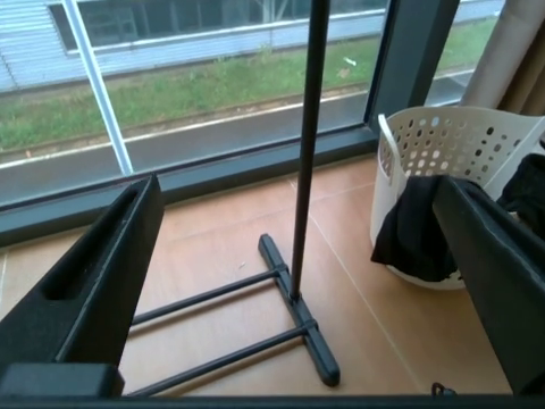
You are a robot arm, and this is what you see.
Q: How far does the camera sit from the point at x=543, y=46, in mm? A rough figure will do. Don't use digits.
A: nine hundred forty-one millimetres
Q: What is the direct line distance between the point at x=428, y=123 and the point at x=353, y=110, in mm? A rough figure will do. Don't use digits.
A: four hundred twenty-one millimetres
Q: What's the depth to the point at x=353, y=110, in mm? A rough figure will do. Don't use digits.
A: one thousand three hundred eleven millimetres
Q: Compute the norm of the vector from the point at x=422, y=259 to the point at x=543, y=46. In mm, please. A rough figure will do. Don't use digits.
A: six hundred ninety-six millimetres
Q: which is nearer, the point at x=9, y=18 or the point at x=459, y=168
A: the point at x=9, y=18
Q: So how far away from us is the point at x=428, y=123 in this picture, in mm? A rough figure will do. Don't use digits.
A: nine hundred twenty-four millimetres
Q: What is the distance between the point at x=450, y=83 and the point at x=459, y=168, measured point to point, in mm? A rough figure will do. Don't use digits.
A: four hundred three millimetres
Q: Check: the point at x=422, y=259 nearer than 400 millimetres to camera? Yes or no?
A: no
